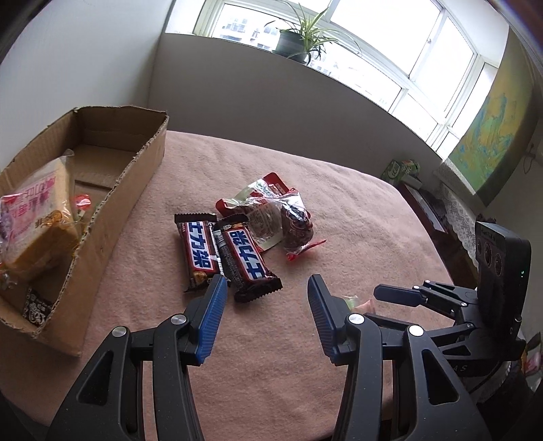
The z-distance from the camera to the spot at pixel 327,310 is 8 cm.
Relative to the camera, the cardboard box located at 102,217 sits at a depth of 11 cm.
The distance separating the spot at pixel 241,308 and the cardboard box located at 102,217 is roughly 13 cm.
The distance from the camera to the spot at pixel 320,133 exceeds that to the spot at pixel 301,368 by 62 cm.
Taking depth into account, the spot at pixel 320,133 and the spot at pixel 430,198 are 78 cm apart.
